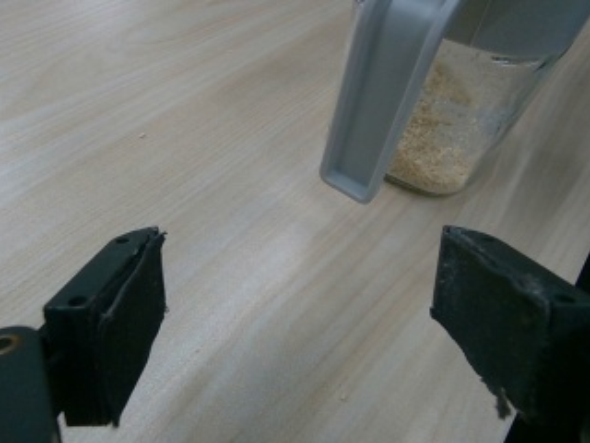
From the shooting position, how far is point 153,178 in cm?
17.1

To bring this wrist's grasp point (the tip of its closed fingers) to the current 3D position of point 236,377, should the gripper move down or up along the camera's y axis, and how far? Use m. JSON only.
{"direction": "down", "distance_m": 0.042}

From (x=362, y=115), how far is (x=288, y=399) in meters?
0.092

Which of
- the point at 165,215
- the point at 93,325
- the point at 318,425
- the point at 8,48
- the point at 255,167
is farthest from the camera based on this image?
the point at 8,48

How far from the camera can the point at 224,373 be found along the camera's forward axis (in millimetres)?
125

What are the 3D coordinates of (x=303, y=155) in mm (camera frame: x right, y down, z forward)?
(4, -31, 189)

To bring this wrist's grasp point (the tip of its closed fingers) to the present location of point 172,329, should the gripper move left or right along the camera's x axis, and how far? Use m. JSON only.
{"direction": "left", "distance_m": 0.043}

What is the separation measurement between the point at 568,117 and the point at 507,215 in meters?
0.096

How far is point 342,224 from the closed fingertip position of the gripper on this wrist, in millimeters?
56

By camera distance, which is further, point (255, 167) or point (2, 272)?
point (255, 167)

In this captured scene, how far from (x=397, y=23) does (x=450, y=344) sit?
0.104m

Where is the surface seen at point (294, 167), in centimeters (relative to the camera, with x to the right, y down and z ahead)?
(-0.1, -2.5, 18.4)

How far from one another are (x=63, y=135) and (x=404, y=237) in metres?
0.160

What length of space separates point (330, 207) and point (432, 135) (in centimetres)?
4.8

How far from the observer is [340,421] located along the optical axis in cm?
12.1

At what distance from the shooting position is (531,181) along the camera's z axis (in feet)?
0.639

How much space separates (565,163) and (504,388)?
0.170m

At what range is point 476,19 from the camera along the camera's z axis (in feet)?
0.389

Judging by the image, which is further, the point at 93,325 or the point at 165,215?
the point at 165,215

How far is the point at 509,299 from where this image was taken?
0.247 ft

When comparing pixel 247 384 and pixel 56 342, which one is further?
pixel 247 384

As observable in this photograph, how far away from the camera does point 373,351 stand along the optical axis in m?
0.136

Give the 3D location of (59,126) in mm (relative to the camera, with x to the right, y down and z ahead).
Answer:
(-112, -45, 184)

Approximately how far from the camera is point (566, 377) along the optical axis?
68 mm

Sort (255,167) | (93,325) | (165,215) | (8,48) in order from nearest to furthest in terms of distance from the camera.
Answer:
(93,325)
(165,215)
(255,167)
(8,48)

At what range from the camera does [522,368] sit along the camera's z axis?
72 millimetres

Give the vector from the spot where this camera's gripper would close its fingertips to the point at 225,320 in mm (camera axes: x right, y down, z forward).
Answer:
(-26, 26, 22)
